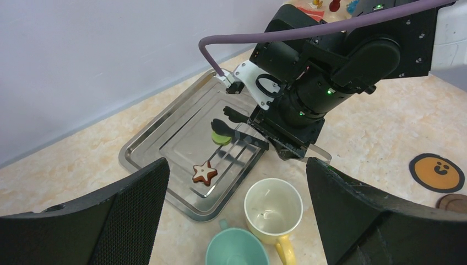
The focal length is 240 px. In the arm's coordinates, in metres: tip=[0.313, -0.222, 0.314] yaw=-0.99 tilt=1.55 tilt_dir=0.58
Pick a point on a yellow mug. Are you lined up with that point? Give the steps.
Yellow mug: pixel (273, 205)
Spot straight below the gripper: (248, 257)
Error right in the picture ≈ 0.043 m
Error up in the picture ≈ 0.077 m
Picture right, in the arm's axes = (cos(yaw), sin(yaw)) = (cos(-0.99), sin(-0.99)) = (0.549, -0.836)
Picture up, in the arm's axes = (-sin(yaw), cos(yaw)) = (0.836, 0.549)
Move = error right × picture right + error up × picture up = 0.043 × (0.549, -0.836) + 0.077 × (0.836, 0.549) = (0.088, 0.006) m
Goal = tip + move = (0.313, -0.222) + (0.088, 0.006) = (0.401, -0.216) m
Length of the move = √(0.088² + 0.006²) = 0.088 m
Lined up (within 0.02 m)? 0.088 ≥ 0.02, so no
